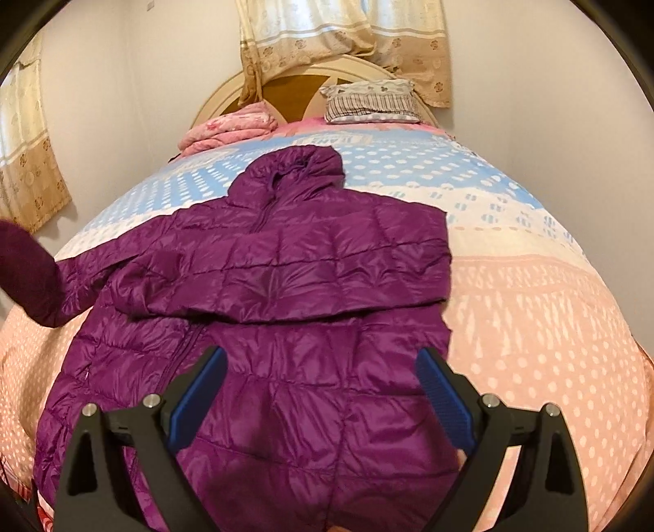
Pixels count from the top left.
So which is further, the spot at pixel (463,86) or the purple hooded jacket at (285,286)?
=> The spot at pixel (463,86)
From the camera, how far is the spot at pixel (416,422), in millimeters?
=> Roughly 129 mm
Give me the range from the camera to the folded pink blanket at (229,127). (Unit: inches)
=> Roughly 45 in
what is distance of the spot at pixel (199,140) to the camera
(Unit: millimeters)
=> Roughly 1148 mm
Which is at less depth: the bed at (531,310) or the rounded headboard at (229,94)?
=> The bed
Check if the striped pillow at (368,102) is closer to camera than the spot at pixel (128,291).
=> Nope
